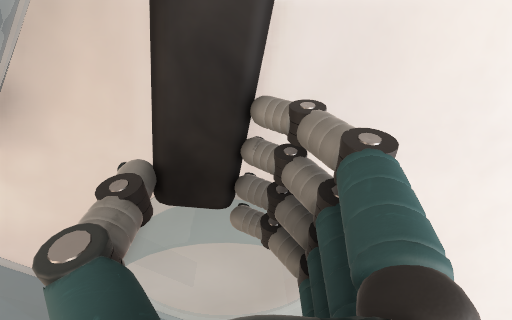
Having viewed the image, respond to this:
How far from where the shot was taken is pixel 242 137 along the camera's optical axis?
0.428 feet

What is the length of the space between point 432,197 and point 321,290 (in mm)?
229

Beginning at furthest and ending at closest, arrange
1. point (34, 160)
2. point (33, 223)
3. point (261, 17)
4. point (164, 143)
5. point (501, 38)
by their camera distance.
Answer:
point (33, 223) > point (34, 160) > point (501, 38) > point (164, 143) > point (261, 17)

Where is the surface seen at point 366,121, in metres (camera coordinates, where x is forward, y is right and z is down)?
(0.204, 0.090, -0.031)

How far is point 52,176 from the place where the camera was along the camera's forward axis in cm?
22.1

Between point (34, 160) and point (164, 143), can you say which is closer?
point (164, 143)

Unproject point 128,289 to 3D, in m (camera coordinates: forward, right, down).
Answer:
(0.077, -0.039, 0.040)

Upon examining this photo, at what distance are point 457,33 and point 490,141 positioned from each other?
0.111 metres

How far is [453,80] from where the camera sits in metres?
0.187

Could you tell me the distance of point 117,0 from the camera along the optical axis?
150 millimetres

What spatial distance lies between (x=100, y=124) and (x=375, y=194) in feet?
0.672

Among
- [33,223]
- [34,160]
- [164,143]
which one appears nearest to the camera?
[164,143]

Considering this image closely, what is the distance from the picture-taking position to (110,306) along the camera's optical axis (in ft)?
0.230

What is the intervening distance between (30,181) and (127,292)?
8.64 inches

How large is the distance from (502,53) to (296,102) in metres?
0.178

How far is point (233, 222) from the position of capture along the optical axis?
0.500 feet

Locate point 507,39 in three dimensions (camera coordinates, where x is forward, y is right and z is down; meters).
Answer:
(0.173, 0.173, -0.083)

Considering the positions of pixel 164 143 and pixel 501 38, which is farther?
pixel 501 38

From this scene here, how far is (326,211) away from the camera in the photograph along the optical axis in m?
0.089

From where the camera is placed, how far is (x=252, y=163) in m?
0.131

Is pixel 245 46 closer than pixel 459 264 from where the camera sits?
Yes

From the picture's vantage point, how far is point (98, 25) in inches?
6.19

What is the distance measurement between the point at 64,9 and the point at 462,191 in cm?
36.2
